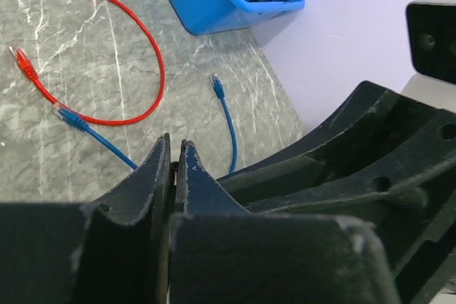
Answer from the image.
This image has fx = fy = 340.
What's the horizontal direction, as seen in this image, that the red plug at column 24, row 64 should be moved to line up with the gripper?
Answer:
Right.
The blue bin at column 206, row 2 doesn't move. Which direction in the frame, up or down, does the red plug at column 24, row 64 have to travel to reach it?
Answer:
Up.
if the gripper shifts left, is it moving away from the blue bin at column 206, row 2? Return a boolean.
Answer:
True
